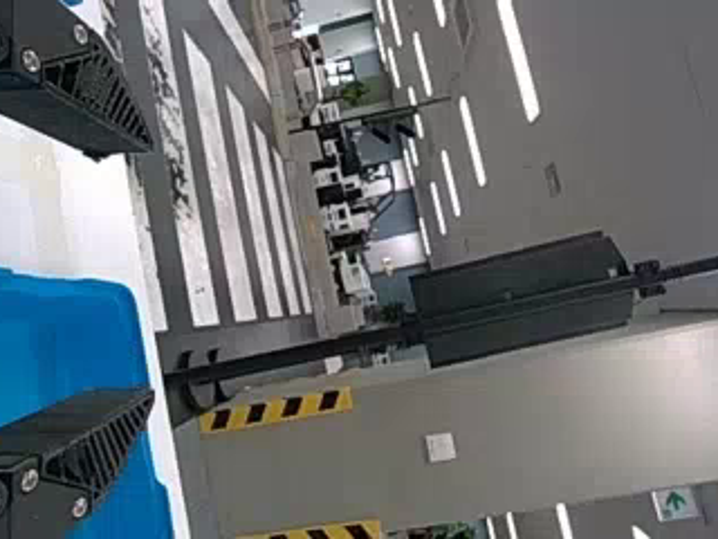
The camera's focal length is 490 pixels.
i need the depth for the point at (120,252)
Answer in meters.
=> 0.608 m
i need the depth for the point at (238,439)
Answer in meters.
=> 2.430 m
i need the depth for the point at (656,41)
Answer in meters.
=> 2.689 m
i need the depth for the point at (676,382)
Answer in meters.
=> 2.284 m
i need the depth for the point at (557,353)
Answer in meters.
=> 2.347 m
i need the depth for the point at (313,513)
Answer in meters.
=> 2.370 m
